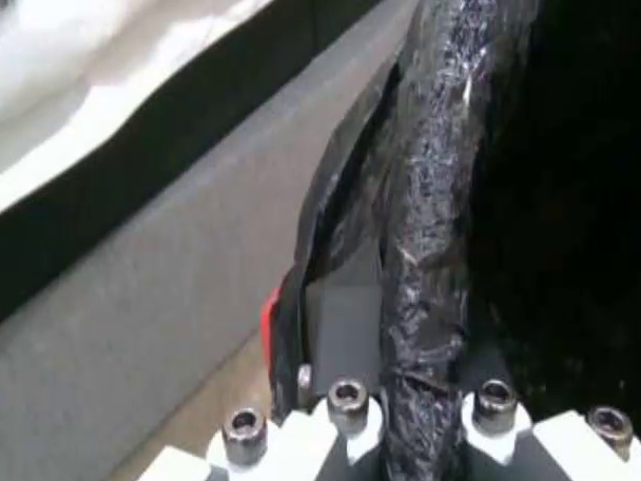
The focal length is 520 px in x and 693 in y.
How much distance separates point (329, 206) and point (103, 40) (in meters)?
0.211

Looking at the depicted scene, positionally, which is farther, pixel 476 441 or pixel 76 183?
pixel 76 183

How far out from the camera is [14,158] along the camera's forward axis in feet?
0.903

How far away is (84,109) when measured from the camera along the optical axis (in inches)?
11.89

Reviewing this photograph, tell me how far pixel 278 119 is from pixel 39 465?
1.021 feet

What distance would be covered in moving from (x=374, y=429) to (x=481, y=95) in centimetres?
5.4

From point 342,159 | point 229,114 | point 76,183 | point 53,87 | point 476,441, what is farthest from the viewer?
point 229,114

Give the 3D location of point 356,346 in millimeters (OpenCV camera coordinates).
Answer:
(8, 16, 106)

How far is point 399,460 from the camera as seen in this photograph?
0.091 meters

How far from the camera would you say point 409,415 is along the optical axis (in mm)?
92

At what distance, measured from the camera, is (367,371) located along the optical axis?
102 millimetres

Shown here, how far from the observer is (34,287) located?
0.369 metres

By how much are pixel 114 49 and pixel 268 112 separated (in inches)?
8.87

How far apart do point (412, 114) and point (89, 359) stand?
1.274 ft

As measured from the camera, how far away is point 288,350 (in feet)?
0.442

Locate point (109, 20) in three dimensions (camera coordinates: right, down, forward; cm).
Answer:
(-11.7, -9.1, 29.5)

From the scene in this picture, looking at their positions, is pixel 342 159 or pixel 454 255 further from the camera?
pixel 342 159

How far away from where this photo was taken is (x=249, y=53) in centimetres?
48.3

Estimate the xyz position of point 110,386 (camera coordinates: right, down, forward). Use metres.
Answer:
(-0.180, 0.094, 0.448)

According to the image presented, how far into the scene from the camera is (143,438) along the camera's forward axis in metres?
0.496

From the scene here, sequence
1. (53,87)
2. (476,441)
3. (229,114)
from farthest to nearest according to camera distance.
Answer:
(229,114), (53,87), (476,441)

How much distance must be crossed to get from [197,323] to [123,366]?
0.078 metres
